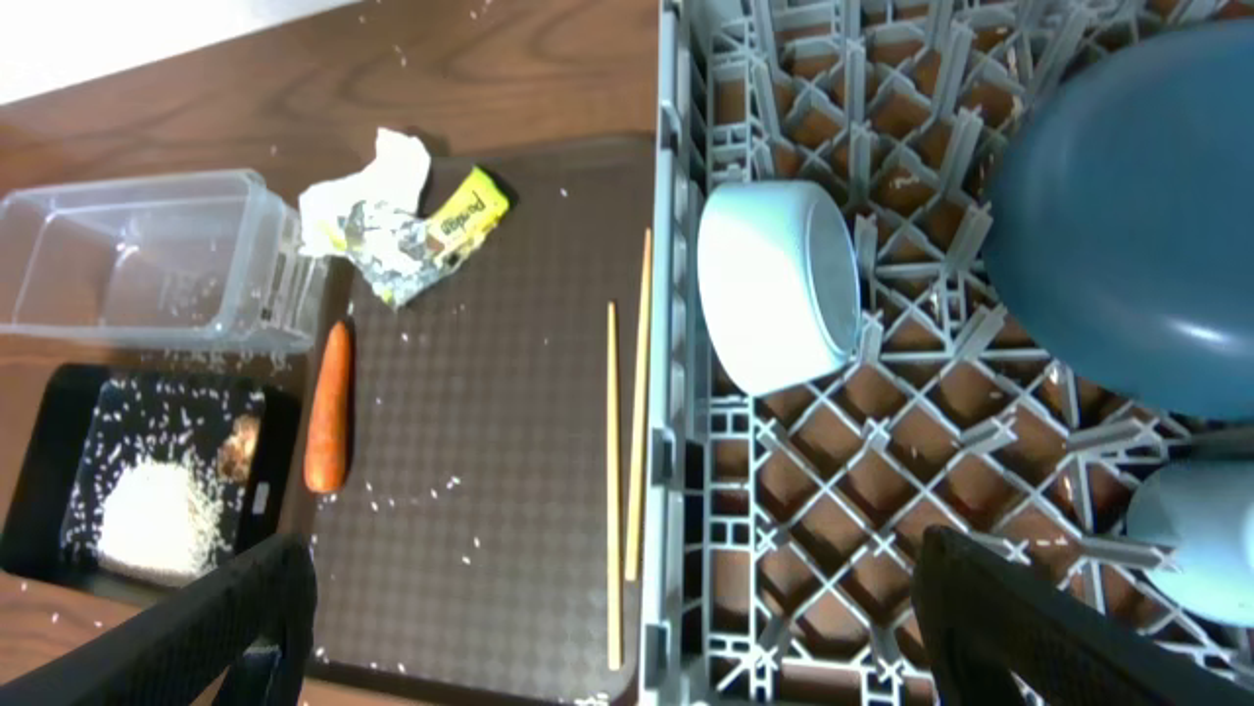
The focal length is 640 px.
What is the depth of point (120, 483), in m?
0.577
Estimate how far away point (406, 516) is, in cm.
47.3
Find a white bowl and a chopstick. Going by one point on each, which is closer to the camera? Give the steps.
White bowl: pixel (776, 267), depth ≈ 29.4 cm
Chopstick: pixel (612, 310), depth ≈ 45.4 cm
Depths: 29.4 < 45.4
Answer: white bowl
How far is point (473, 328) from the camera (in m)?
0.492
